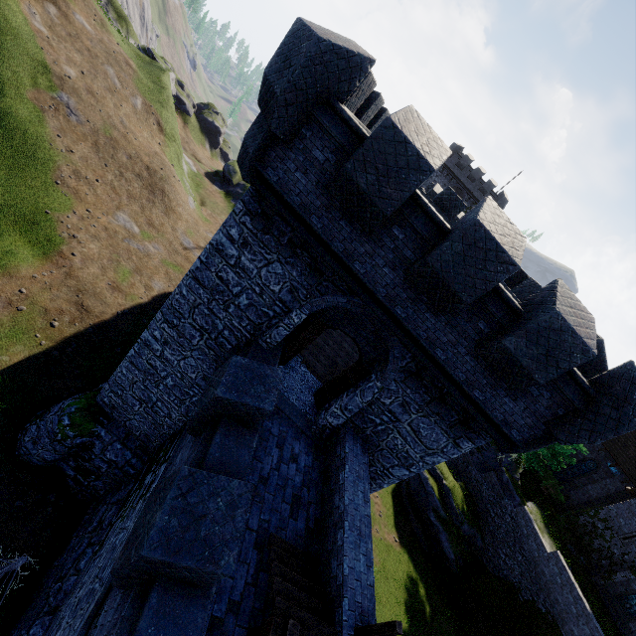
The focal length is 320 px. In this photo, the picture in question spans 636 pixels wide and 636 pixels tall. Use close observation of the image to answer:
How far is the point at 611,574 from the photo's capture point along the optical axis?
22734 mm

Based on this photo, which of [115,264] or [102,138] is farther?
[102,138]

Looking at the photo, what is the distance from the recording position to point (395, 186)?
6.33 metres

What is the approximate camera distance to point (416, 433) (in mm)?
9688

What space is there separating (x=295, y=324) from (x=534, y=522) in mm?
27435

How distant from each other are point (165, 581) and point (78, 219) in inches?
946

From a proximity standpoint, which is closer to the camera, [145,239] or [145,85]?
[145,239]

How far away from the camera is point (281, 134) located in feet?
22.4

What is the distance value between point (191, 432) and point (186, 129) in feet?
184

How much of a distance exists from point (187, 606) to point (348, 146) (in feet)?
28.3

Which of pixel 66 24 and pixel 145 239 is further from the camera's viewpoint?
pixel 66 24

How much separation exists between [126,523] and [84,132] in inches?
1104

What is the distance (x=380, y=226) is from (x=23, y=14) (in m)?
35.8

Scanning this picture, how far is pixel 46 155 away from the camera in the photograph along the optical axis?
21.6m

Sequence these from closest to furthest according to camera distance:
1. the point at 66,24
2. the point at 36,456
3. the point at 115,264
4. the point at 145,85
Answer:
the point at 36,456, the point at 115,264, the point at 66,24, the point at 145,85

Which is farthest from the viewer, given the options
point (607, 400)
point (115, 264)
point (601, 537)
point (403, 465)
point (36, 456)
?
point (601, 537)

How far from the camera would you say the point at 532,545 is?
923 inches

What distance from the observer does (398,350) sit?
8695mm

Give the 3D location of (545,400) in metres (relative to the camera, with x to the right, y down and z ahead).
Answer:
(5.51, 2.01, 7.71)

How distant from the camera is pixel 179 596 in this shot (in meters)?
4.87

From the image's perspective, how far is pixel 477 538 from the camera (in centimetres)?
2520

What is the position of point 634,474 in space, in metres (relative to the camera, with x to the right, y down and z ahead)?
(26.05, 12.88, 26.17)

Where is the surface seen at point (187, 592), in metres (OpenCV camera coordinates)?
(-2.04, 4.29, 4.96)
